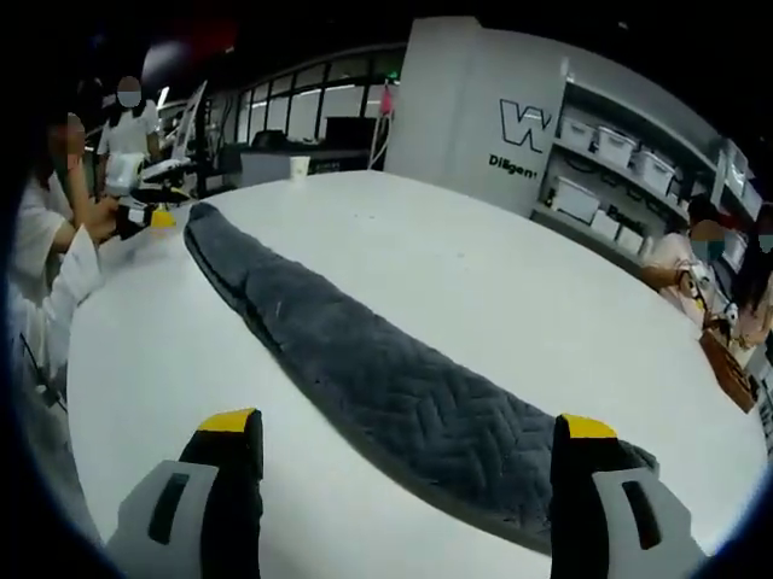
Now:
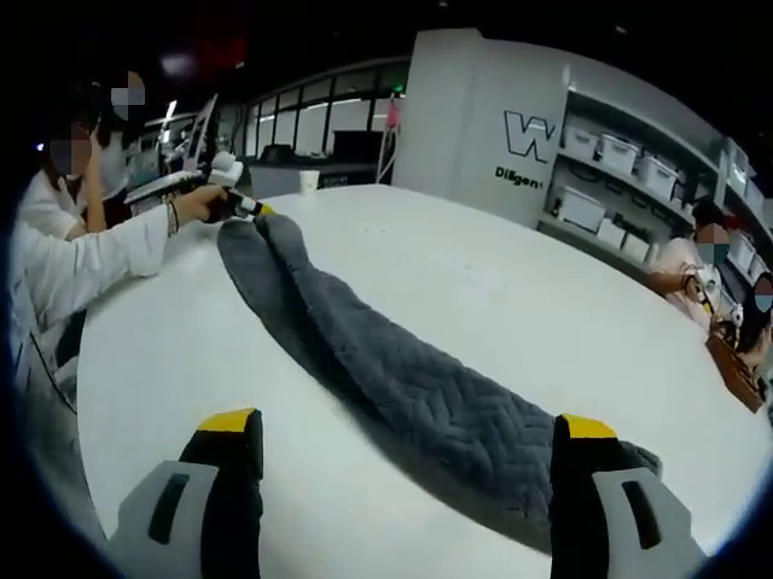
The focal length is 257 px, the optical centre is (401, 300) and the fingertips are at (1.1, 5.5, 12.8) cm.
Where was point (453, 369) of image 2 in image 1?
[444, 369]
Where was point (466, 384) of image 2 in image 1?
[459, 385]
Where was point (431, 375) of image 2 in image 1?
[421, 378]
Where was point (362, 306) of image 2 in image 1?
[343, 299]
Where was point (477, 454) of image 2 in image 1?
[471, 466]
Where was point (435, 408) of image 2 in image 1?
[425, 416]
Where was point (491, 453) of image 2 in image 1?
[485, 464]
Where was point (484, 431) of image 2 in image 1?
[479, 439]
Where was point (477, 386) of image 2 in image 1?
[471, 387]
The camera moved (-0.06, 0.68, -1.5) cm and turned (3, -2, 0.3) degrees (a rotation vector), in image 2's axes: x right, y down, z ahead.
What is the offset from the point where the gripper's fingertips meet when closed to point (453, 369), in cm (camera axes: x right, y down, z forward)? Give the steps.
Match in image 1: (444, 369)
Lens distortion: small
Corrected for the turn = (444, 369) rotated by (-3, 2, -0.3) degrees = (454, 384)
Disparity in y = 384 - 369 = 15 px
Pixels from centre = 384 - 300 = 84 px
Depth = (focal length · move down - pixels from centre · move ahead) / disparity = (257 · 0.68 - 84 · (-1.5)) / 15 = (174.76 - (-126)) / 15 = 300.76 / 15 = 20.1 cm
Right of the camera ≈ 4.3 cm
Down from the camera ≈ 5.6 cm
Offset = (right, down, depth) - fingertips = (4.3, 5.6, 20.1) - (1.1, 5.5, 12.8) = (3.2, 0.1, 7.3) cm
Is that point where the fingertips would close? no
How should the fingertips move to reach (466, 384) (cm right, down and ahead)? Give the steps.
Match in image 1: (459, 385)
Lens distortion: small
Corrected for the turn = (459, 385) rotated by (-3, 2, -0.3) degrees = (470, 401)
Disparity in y = 401 - 384 = 17 px
Pixels from centre = 401 - 300 = 101 px
Depth = (focal length · move down - pixels from centre · move ahead) / disparity = (257 · 0.68 - 101 · (-1.5)) / 17 = (174.76 - (-151.5)) / 17 = 326.26 / 17 = 19.2 cm
Right of the camera ≈ 5.2 cm
Down from the camera ≈ 6.7 cm
Offset = (right, down, depth) - fingertips = (5.2, 6.7, 19.2) - (1.1, 5.5, 12.8) = (4.1, 1.2, 6.4) cm
Is that point where the fingertips would close? no
